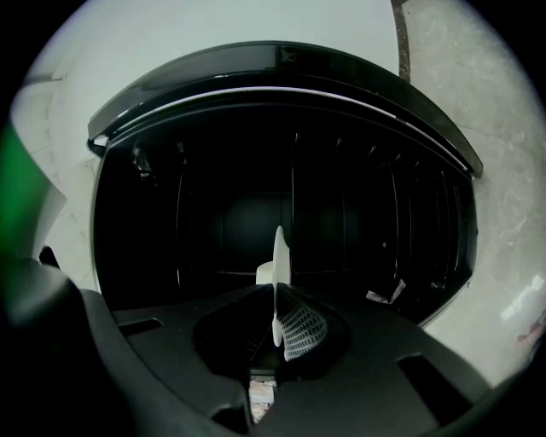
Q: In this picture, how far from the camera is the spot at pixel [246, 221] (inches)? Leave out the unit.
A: 15.8
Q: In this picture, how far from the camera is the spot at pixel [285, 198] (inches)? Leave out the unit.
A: 16.0
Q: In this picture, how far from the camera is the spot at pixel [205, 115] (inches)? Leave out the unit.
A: 5.1
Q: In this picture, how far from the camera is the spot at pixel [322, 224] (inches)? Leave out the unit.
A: 16.1
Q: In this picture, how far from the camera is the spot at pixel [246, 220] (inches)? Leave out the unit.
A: 15.8
